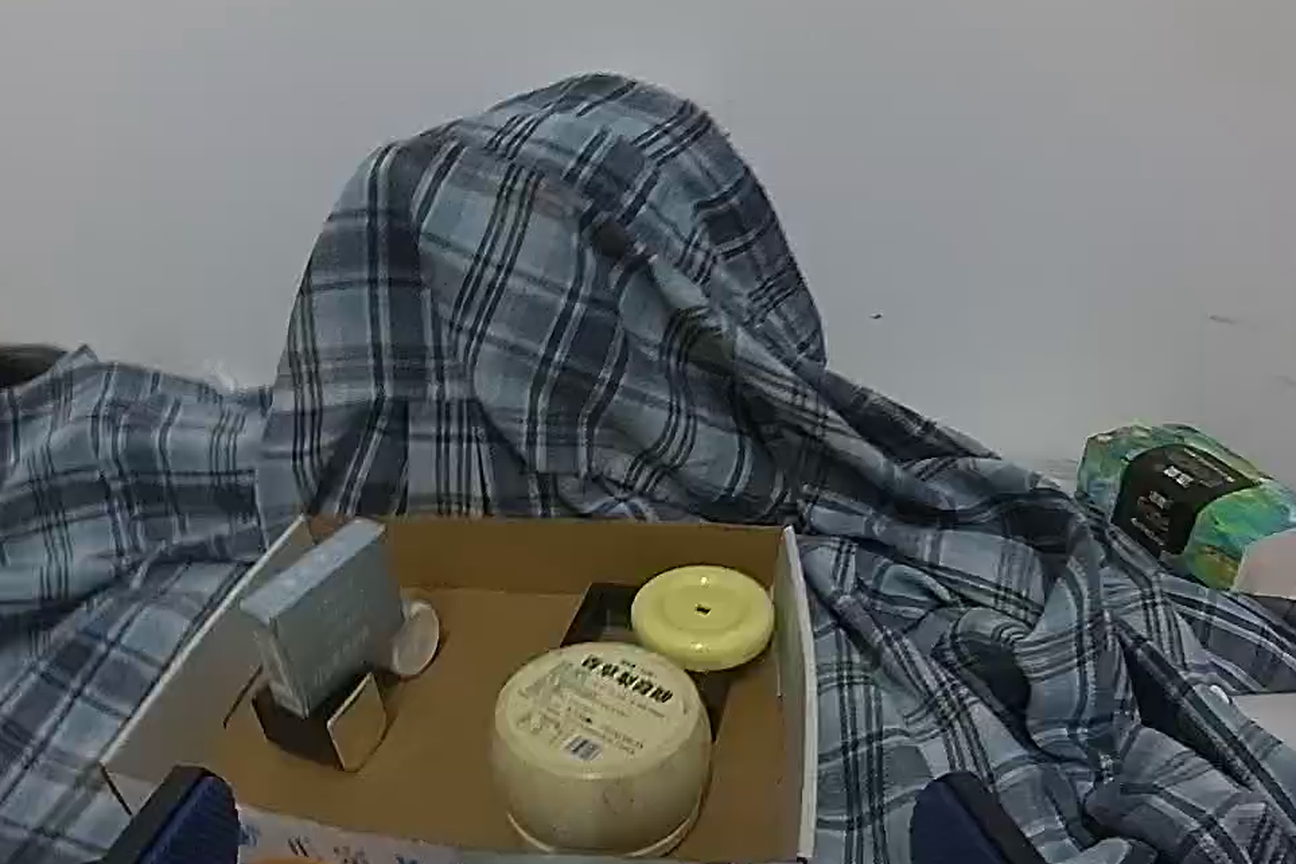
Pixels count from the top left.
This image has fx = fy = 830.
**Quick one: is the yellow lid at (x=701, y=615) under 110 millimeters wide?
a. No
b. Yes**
b

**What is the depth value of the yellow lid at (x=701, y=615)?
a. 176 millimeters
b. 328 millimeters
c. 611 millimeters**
b

